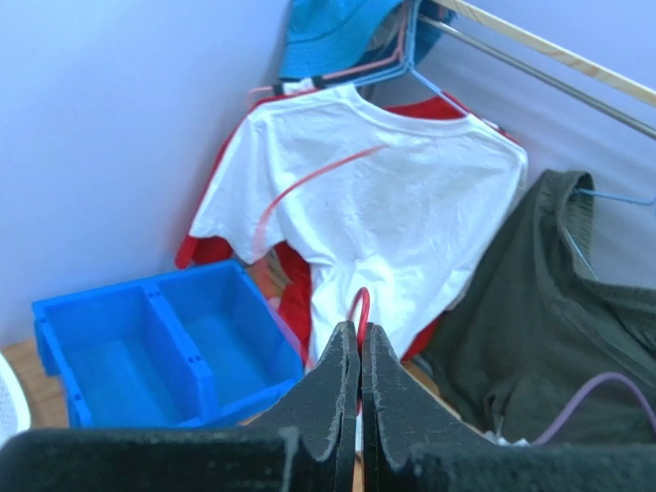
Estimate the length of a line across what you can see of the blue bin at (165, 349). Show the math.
True size ~ 30.3 cm
Edge pixels: (61, 378), (282, 331)
Apparent size = sqrt((282 - 61)**2 + (378 - 331)**2) = 226 px
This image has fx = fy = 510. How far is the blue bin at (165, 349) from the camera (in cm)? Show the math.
Distance from the camera = focal length * true size / apparent size = 510 * 30.3 / 226 = 68.4 cm
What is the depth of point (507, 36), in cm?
58.7
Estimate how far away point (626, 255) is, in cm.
71.4
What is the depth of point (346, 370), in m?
0.104
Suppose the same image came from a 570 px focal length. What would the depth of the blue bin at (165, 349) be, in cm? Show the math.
Distance from the camera = focal length * true size / apparent size = 570 * 30.3 / 226 = 76.4 cm
